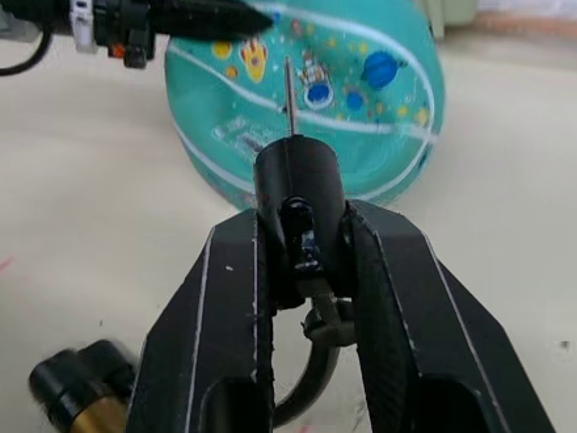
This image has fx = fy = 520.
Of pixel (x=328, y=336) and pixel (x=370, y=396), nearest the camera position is pixel (x=370, y=396).
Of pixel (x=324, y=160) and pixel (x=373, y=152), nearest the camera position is pixel (x=324, y=160).
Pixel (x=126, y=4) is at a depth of 28 centimetres.
